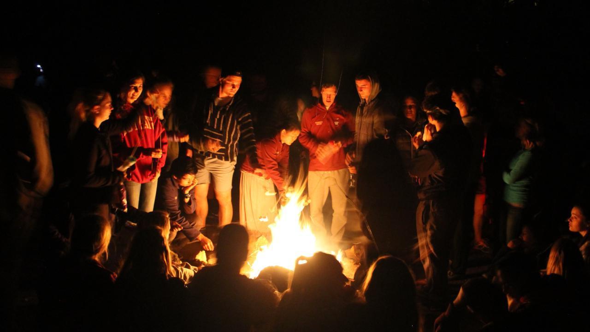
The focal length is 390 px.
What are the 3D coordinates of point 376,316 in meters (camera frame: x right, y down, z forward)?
(0.59, 1.09, 2.86)

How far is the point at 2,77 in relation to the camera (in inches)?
155

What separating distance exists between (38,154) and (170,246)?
259 centimetres

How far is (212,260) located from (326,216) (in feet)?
8.41

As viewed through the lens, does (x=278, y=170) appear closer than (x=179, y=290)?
No

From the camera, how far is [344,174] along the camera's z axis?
6.79 metres

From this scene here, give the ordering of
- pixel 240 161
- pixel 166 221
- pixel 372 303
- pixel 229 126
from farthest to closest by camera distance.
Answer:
pixel 240 161, pixel 229 126, pixel 166 221, pixel 372 303

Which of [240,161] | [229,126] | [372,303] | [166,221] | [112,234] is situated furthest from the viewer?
[240,161]

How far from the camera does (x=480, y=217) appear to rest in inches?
263

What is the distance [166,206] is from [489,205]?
524 cm

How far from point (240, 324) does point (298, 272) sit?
602 mm

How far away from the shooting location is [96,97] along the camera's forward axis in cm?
460

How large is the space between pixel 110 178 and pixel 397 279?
3517 mm

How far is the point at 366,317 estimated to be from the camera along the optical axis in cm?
287

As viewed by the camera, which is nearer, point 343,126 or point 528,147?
point 528,147

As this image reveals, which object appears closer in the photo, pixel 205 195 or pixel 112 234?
pixel 112 234

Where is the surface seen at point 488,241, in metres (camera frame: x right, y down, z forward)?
(3.33, 1.30, 6.76)

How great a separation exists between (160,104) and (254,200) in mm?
2137

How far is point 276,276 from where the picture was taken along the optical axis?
4.68 m

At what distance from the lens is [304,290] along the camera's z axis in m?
3.08

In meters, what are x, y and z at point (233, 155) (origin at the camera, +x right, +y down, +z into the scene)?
(-1.02, -0.17, 6.45)

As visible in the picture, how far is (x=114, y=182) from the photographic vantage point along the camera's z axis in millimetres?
4730

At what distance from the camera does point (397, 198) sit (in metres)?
5.76
